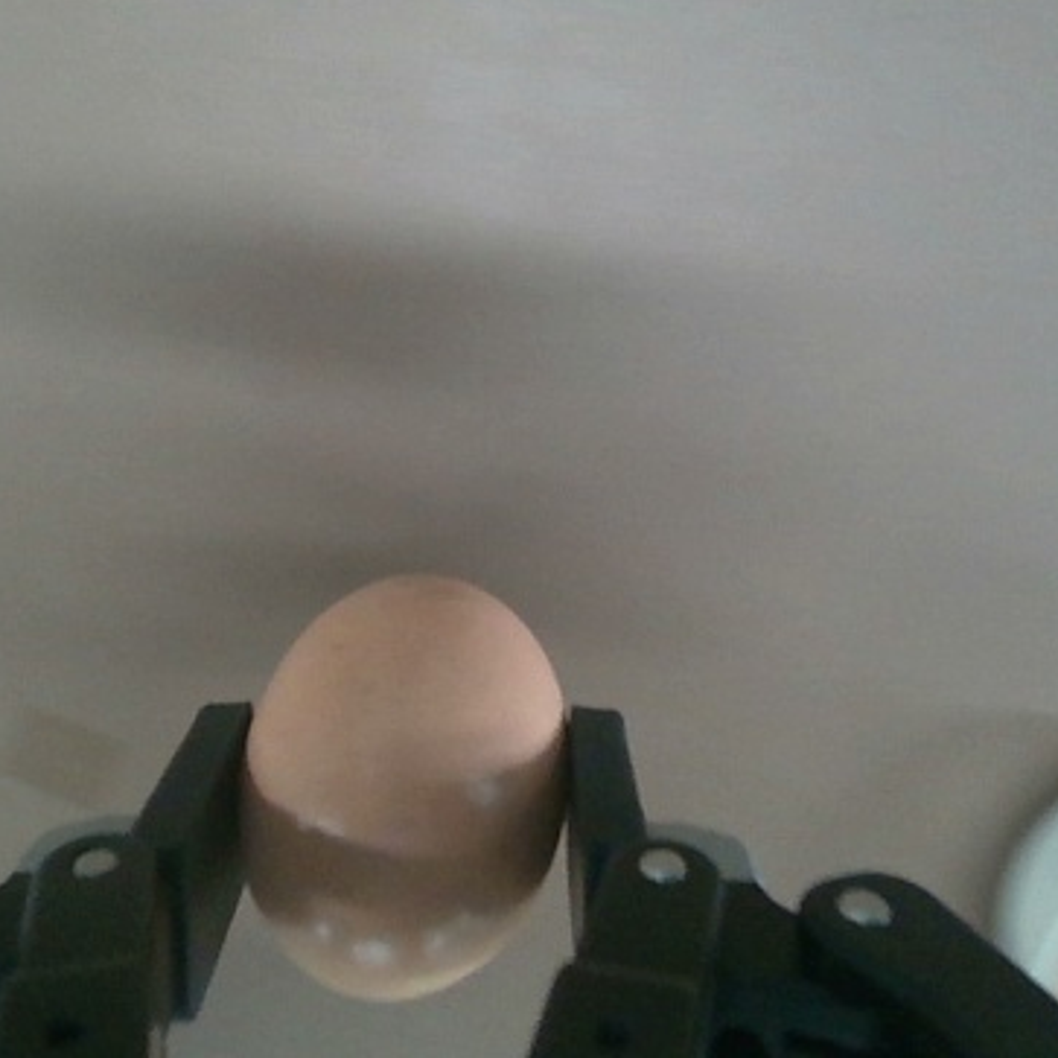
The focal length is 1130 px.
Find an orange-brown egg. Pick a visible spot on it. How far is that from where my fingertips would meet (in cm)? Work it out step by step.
Where the fingertips would meet: pixel (416, 773), depth ≈ 16.4 cm
Orange-brown egg: pixel (409, 782), depth ≈ 13.3 cm
Ahead = object depth − fingertip depth = 13.3 − 16.4 = -3.1 cm
Right of the fingertips ≈ 0.1 cm
Down from the fingertips ≈ -1.0 cm
Distance = √(ahead² + right² + down²) = √((-3.1)² + 0.1² + (-1.0)²) = 3.3 cm
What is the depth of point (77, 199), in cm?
29.3
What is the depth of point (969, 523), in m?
0.308
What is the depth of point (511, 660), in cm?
15.2
